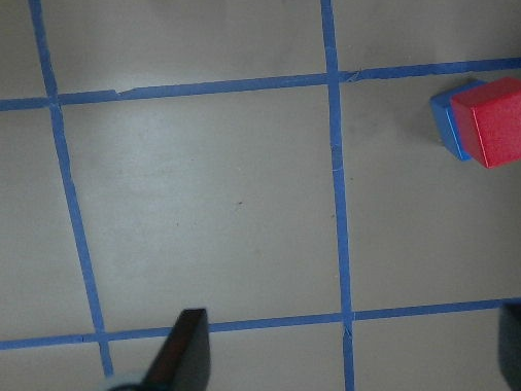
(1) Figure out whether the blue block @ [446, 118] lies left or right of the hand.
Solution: right
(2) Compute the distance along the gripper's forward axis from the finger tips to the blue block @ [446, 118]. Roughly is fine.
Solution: roughly 23 cm
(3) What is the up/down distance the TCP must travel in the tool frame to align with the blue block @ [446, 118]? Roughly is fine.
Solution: up by 5 cm
